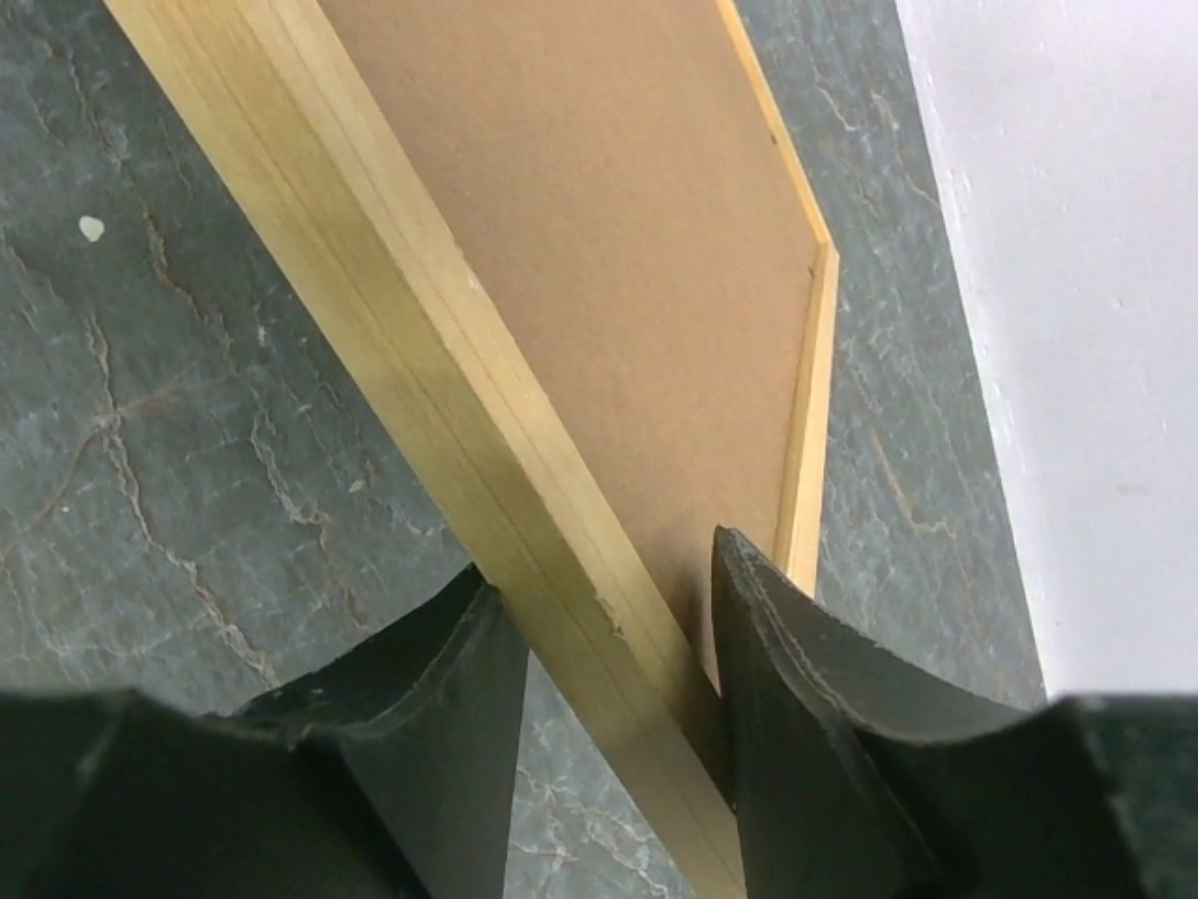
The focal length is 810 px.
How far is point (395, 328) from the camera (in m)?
0.100
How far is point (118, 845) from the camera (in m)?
0.032
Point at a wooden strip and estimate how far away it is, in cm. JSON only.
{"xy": [249, 64], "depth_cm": 9.0}
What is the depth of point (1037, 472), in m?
0.636
